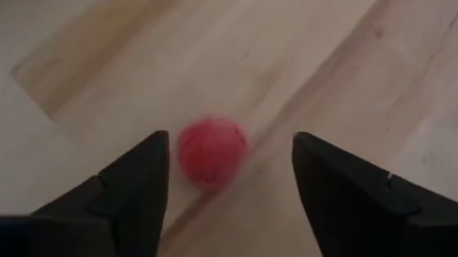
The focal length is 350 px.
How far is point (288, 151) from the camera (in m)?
0.136
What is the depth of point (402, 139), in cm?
14.0
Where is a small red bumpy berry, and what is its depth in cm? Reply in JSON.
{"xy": [213, 139], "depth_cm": 12.8}
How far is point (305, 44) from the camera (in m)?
0.151
